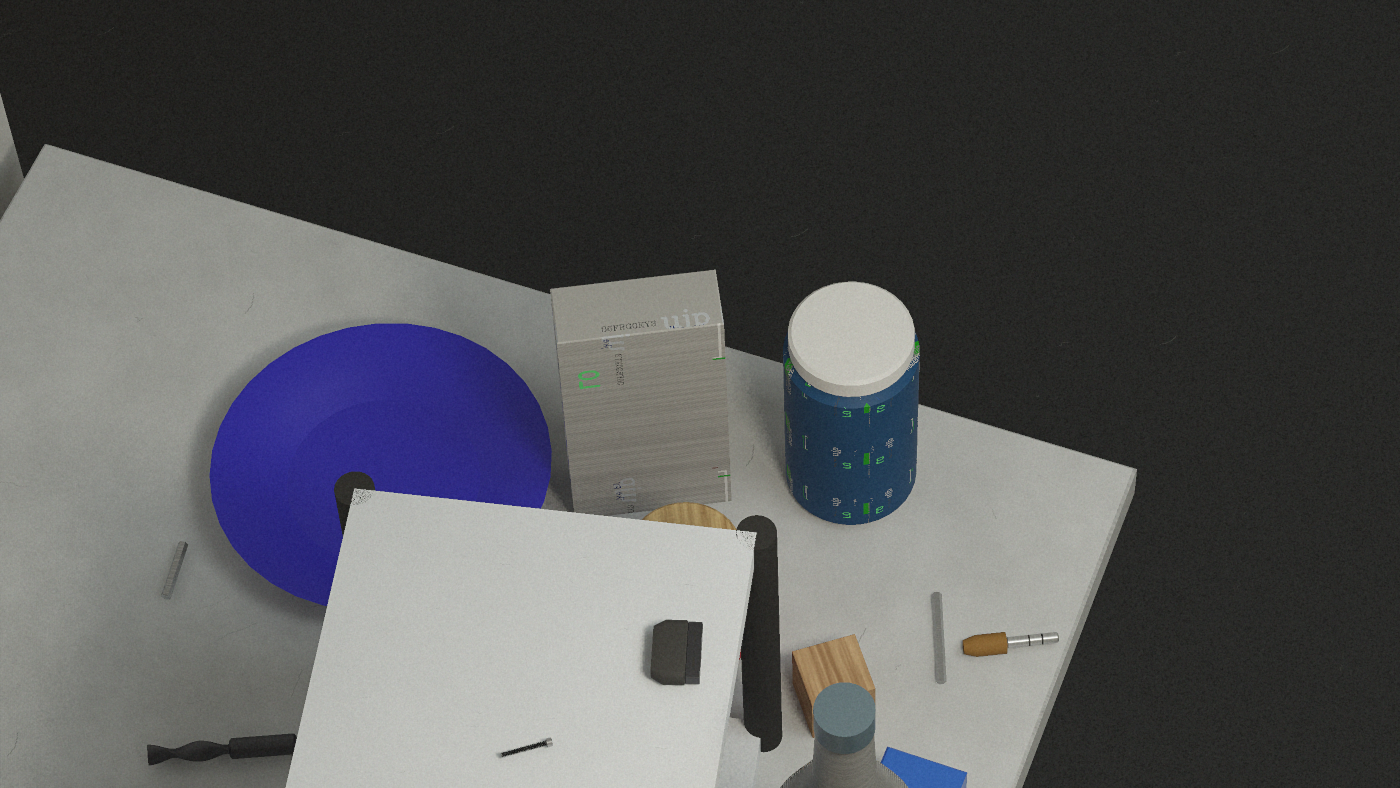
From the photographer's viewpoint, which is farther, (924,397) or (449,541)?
(924,397)

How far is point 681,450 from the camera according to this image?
7.651ft

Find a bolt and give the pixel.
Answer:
(536, 745)

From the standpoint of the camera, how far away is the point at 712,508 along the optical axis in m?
2.270

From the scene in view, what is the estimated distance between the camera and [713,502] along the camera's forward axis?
2.382 metres

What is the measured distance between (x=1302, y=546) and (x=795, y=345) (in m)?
0.975

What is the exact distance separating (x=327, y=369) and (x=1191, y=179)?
3.652 ft

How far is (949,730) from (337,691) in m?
0.395

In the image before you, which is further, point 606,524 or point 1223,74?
point 1223,74

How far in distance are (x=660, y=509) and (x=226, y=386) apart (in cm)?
31.9

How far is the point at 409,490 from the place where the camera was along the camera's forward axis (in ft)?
7.841

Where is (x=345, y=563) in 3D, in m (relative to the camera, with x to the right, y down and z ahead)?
(-0.183, 0.088, 2.114)

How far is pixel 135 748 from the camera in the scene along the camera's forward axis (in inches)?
90.70

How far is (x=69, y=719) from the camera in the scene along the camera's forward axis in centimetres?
231.6

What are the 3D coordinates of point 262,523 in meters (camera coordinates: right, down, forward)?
(-0.254, 0.075, 2.371)

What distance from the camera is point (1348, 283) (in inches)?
128.88

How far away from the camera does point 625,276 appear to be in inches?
129.86

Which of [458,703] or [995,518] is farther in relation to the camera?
[995,518]

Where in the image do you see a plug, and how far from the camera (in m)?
(677, 652), 2.066 m
